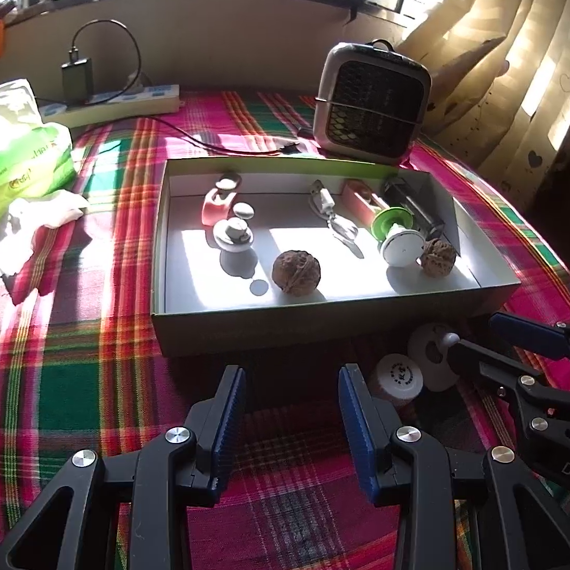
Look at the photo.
Estimate the offset from the camera to the wrinkled brown walnut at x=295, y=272 in inches, expressed along x right, y down, z forward.
=> [0.1, -0.4, 6.9]
